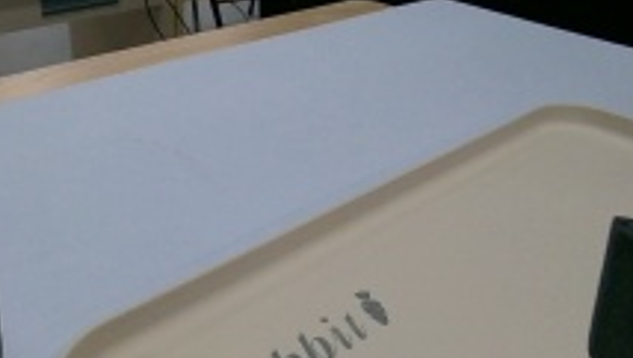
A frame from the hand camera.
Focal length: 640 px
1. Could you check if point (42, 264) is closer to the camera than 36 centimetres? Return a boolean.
True
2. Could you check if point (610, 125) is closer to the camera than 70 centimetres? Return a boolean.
True
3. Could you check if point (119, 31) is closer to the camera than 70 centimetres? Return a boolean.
False
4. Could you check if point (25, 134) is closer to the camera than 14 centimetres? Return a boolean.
False
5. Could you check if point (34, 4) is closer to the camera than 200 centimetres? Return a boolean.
True
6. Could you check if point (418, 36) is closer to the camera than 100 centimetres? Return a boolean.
True
